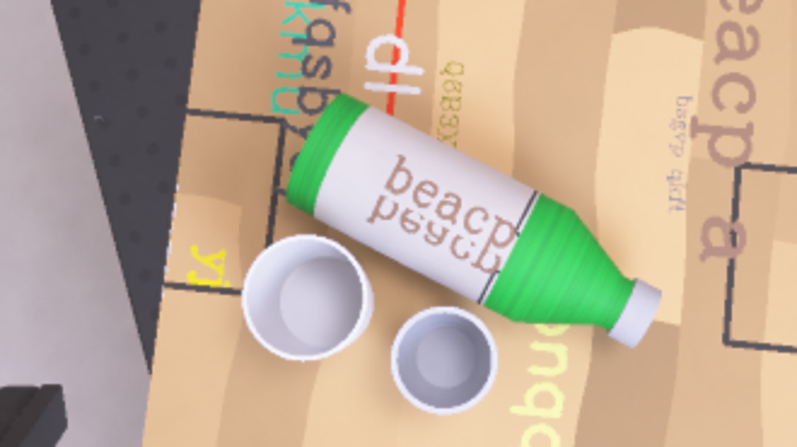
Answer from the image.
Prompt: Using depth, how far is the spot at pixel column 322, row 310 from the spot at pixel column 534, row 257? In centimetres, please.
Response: 11.6 centimeters

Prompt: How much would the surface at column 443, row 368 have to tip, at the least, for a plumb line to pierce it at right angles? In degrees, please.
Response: 0°

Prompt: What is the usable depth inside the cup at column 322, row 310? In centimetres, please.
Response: 6.3 centimeters

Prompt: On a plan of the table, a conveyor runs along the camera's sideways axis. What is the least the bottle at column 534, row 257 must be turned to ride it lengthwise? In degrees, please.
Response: 28°

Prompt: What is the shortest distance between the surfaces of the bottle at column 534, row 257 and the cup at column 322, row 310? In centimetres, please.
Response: 0.8 centimeters

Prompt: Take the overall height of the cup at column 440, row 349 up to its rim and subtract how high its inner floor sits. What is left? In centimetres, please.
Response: 4.8 centimeters

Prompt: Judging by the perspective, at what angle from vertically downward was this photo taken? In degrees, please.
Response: 7°

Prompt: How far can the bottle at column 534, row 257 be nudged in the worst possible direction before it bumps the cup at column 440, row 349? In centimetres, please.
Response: 0.7 centimeters

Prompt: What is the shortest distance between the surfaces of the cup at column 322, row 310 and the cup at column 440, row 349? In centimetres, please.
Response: 1.6 centimeters

